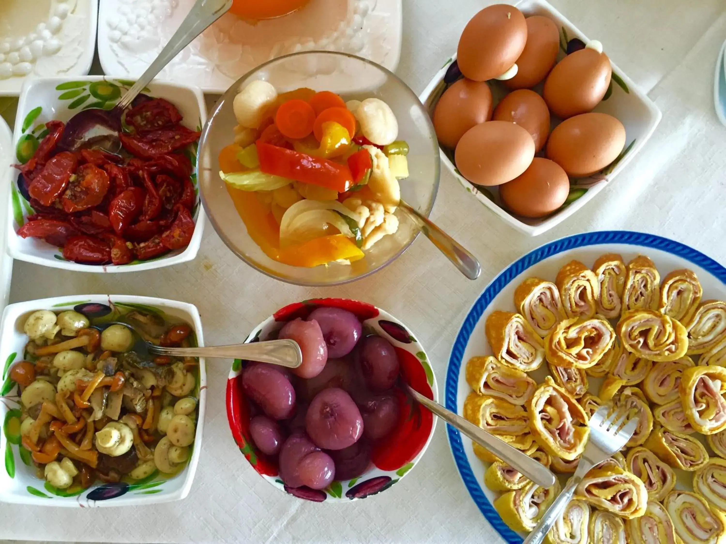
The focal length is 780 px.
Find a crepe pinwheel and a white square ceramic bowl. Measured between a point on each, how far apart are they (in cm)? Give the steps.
Crepe pinwheel: pixel (557, 421), depth ~ 56.2 cm
White square ceramic bowl: pixel (64, 109), depth ~ 59.1 cm
Offset across the image ~ 43.6 cm
Depth offset = 59.1 - 56.2 = 2.9 cm
Straight-line distance = sqrt(offset across the image**2 + depth offset**2) = sqrt(43.6**2 + 2.9**2) = 43.7 cm
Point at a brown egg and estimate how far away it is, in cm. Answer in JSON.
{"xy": [494, 152], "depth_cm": 53.9}
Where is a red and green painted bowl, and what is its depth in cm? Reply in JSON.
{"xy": [383, 452], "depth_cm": 54.5}
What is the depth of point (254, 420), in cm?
53.8
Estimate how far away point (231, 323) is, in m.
0.604
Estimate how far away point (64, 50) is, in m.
0.616
